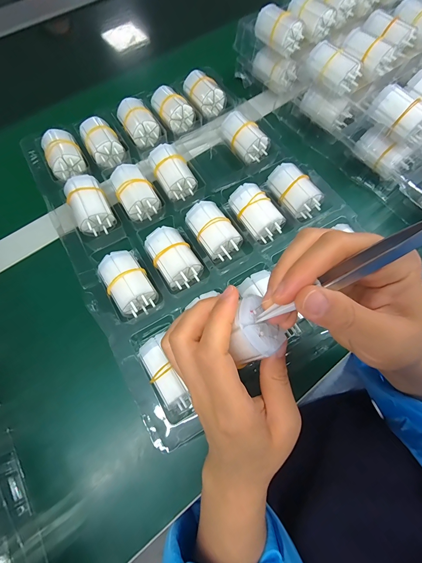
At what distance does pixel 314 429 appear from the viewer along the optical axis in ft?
1.049

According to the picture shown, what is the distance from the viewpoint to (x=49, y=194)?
0.308m

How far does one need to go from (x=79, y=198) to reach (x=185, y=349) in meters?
0.216

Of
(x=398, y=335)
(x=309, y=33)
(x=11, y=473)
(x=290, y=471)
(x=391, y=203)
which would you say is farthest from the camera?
(x=309, y=33)

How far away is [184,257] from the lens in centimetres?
26.4

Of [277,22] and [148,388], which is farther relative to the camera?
[277,22]

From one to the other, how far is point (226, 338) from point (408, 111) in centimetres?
31.0

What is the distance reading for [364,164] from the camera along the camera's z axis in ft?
1.103

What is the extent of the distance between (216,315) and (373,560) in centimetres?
17.5

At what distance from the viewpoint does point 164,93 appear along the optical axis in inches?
14.02

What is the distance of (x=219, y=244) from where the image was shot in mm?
275

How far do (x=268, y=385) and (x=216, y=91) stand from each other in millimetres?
359

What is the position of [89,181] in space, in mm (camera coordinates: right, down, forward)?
(-133, -109, 297)

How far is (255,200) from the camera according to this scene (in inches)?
11.18

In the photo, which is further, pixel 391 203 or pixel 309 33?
pixel 309 33

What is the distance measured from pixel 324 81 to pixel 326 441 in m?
0.408

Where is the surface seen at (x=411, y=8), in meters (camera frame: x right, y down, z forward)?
(0.254, -0.346, 0.344)

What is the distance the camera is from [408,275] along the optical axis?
5.57 inches

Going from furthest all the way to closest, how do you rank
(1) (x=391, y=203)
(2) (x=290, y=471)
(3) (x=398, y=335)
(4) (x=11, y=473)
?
(1) (x=391, y=203) > (2) (x=290, y=471) > (4) (x=11, y=473) > (3) (x=398, y=335)

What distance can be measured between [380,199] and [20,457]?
0.454 metres

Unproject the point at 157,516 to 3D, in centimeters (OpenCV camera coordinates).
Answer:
(-4.3, 18.7, 21.5)

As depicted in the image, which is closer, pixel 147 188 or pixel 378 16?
pixel 147 188

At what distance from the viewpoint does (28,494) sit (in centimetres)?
22.1
